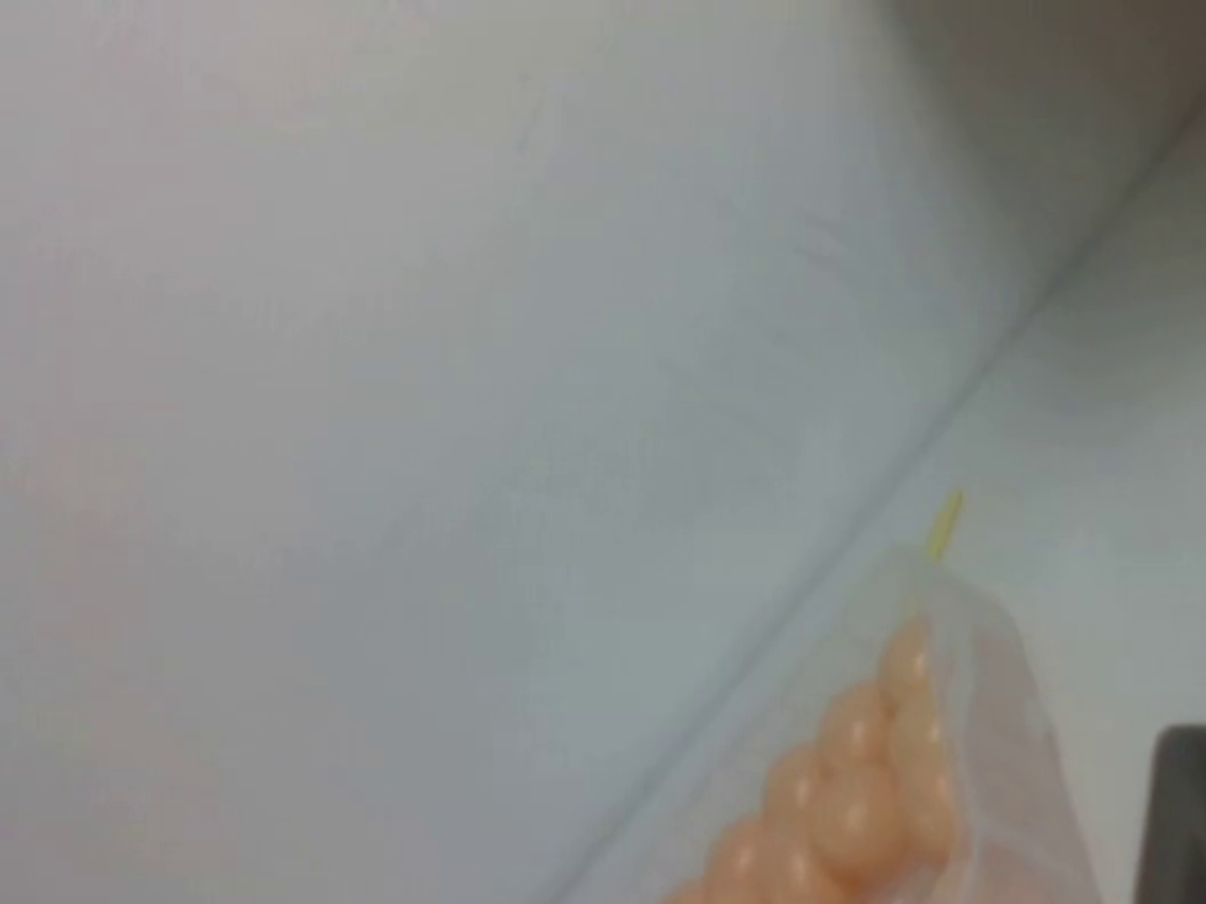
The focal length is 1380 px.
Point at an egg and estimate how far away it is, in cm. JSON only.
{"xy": [855, 820], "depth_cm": 53.2}
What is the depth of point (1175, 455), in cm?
52.1
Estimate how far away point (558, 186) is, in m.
0.637
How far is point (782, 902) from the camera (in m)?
0.551
